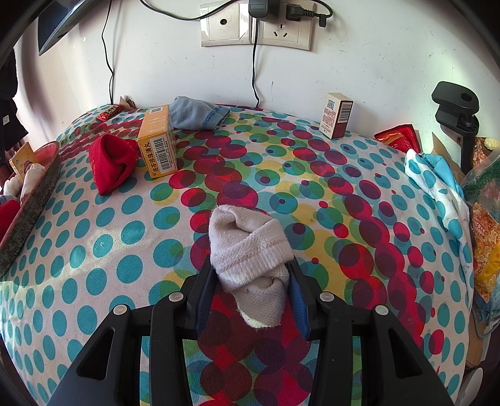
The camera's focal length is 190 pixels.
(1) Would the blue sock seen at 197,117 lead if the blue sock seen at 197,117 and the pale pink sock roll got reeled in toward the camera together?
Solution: no
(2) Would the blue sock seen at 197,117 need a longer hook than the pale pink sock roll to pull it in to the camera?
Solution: yes
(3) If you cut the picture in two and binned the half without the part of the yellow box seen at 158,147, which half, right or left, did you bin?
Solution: right
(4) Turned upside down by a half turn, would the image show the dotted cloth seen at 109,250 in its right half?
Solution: yes
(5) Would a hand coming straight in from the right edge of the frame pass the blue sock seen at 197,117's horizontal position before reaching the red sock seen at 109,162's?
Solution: yes
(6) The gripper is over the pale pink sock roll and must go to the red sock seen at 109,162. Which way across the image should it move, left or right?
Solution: left
